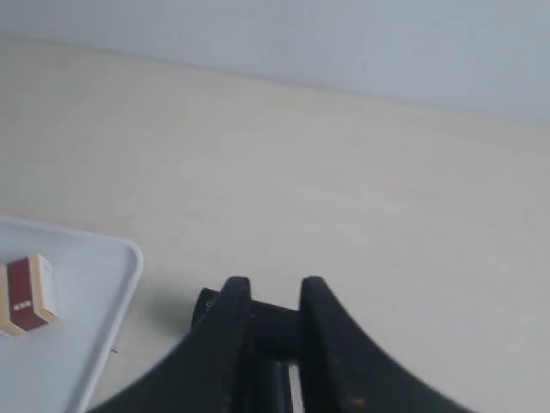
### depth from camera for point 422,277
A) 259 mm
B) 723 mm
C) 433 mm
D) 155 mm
C)

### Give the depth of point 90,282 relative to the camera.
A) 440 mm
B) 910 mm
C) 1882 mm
A)

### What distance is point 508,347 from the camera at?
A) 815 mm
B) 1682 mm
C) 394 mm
C)

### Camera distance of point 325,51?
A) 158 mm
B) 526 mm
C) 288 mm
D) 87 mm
B)

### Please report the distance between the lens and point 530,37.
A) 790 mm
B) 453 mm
B)

